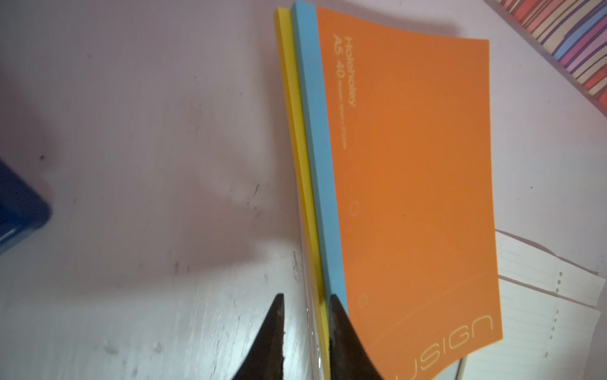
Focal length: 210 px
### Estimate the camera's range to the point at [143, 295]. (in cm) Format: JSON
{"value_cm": 9.4}

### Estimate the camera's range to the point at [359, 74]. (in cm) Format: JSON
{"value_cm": 10.2}

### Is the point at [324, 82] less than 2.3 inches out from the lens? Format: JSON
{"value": false}

